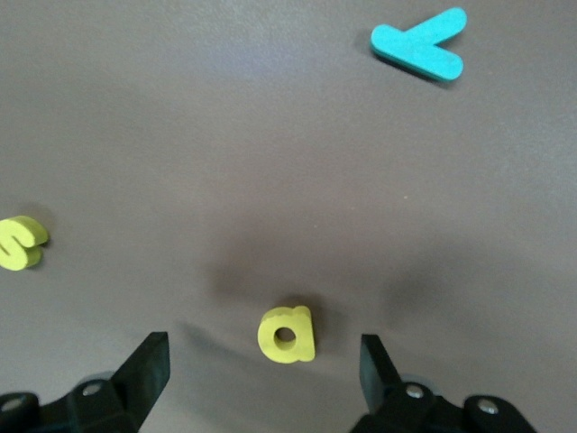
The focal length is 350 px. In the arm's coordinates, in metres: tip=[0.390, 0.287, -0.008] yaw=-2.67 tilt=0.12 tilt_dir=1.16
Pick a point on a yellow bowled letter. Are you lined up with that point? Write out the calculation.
Yellow bowled letter: pixel (288, 334)
Spot straight below the gripper: (267, 344)
Gap right in the image ~ 0.009 m
Gap up in the image ~ 0.005 m
Image right, in the arm's axes = (cos(yaw), sin(yaw)) = (cos(-2.67), sin(-2.67)) = (-0.891, -0.454)
Image up, in the arm's axes = (-sin(yaw), cos(yaw)) = (0.454, -0.891)
Move = gap right * image right + gap up * image up = 0.009 * (-0.891, -0.454) + 0.005 * (0.454, -0.891) = (-0.006, -0.009) m
New position = tip + move = (0.390, 0.287) + (-0.006, -0.009) = (0.384, 0.278) m
Length of the move = sqrt((-0.006)**2 + (-0.009)**2) = 0.011 m
Lined up (within 0.02 m)? 0.011 < 0.02, so yes
